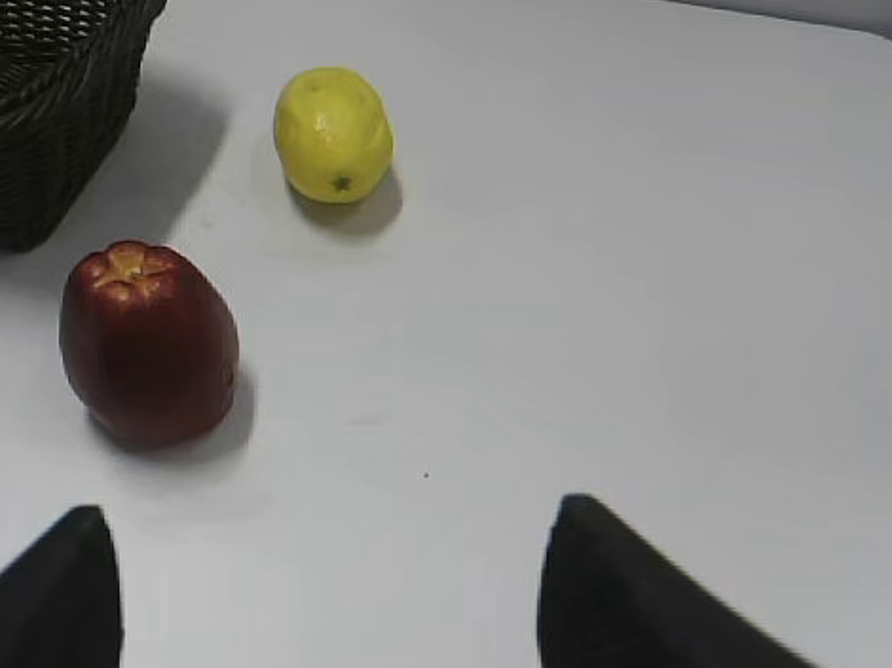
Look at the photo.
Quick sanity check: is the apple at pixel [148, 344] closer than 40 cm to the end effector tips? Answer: yes
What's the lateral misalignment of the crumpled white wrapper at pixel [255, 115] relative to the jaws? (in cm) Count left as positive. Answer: can't see any crumpled white wrapper
